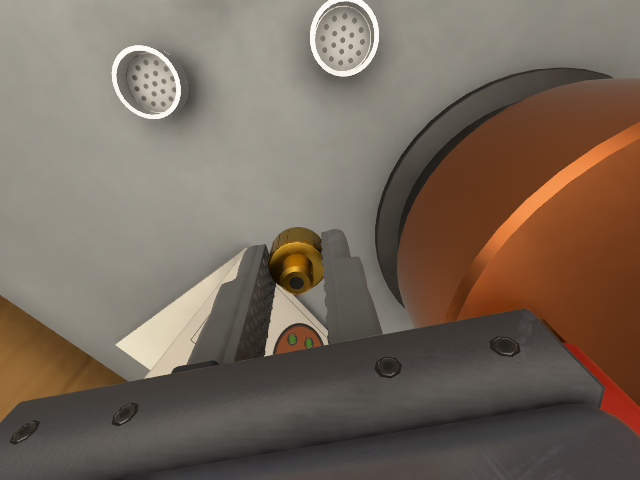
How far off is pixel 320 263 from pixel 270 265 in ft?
0.072

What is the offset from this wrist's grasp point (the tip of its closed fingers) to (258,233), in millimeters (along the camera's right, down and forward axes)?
(-47, -14, 147)

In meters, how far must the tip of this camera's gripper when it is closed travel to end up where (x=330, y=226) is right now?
0.148

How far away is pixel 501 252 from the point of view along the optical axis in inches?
5.72

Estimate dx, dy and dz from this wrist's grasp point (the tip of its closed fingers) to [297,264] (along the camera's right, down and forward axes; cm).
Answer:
(0.1, 0.3, -2.2)

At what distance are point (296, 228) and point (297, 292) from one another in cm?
3.1

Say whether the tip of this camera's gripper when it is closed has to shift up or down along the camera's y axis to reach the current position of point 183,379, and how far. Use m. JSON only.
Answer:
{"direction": "down", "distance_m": 0.021}

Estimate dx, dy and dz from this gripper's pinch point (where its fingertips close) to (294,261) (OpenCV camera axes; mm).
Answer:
(0, 1, -19)

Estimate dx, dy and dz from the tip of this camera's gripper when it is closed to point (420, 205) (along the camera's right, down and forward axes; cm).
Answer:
(7.9, -3.1, 6.8)

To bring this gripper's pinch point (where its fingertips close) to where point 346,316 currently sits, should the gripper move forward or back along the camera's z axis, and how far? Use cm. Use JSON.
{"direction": "back", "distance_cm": 6.3}

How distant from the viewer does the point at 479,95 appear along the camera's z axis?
248 mm

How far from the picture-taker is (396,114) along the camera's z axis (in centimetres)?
26.1

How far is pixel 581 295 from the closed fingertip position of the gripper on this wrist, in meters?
0.137

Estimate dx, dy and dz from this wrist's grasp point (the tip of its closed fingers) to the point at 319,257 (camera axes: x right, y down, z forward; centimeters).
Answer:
(1.0, 0.0, -1.2)

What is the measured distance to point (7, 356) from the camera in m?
0.327

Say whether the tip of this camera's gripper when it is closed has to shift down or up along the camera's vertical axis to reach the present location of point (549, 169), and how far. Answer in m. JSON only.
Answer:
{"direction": "up", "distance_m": 0.038}

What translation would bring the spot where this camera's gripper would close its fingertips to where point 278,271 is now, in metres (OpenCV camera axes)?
(-0.008, 0.007, -0.010)

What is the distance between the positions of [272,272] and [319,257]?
22 millimetres

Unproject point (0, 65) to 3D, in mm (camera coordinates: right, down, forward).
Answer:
(-234, -128, 239)

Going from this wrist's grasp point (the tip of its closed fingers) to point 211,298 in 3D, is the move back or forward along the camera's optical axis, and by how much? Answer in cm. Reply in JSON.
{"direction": "forward", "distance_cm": 10.9}
